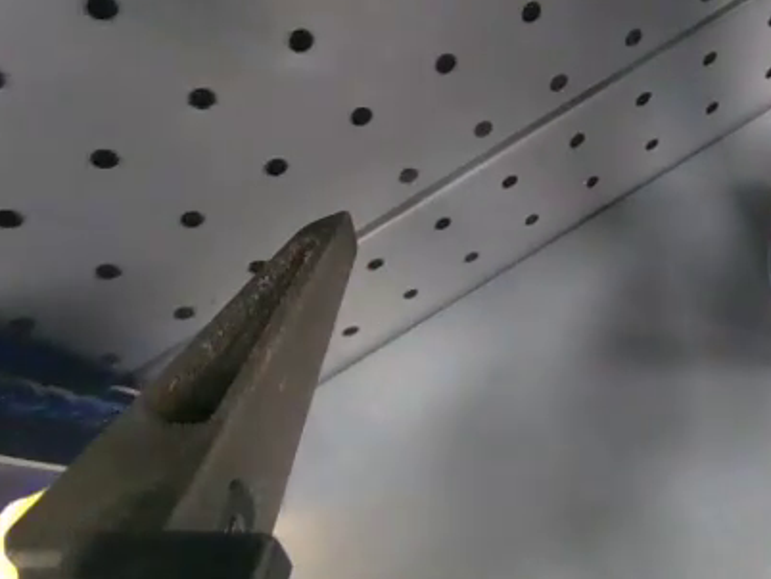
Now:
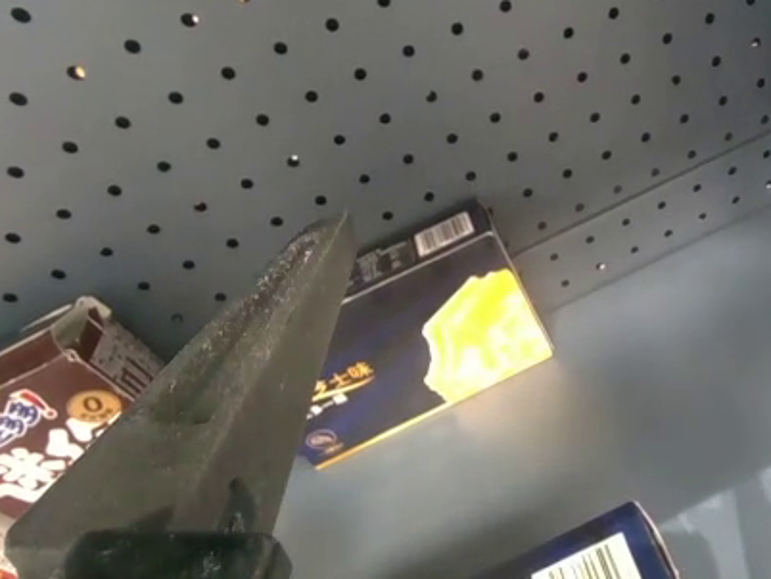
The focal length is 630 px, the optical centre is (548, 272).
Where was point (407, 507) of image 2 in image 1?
out of view
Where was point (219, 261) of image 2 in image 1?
out of view
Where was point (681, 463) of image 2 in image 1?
out of view
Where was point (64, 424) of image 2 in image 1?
out of view
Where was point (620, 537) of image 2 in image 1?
out of view
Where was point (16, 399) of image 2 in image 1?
out of view
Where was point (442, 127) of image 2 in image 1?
out of view
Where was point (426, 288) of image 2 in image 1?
out of view
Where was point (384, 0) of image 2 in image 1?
out of view
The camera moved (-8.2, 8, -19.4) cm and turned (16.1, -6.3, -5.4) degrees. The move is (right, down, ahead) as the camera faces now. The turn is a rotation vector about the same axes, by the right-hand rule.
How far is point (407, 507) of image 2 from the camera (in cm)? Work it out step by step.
Same point in image 1: out of view, so can't triangulate
Depth ≈ 34.7 cm
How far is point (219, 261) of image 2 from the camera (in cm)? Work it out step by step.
Same point in image 1: out of view, so can't triangulate
Depth ≈ 32.5 cm
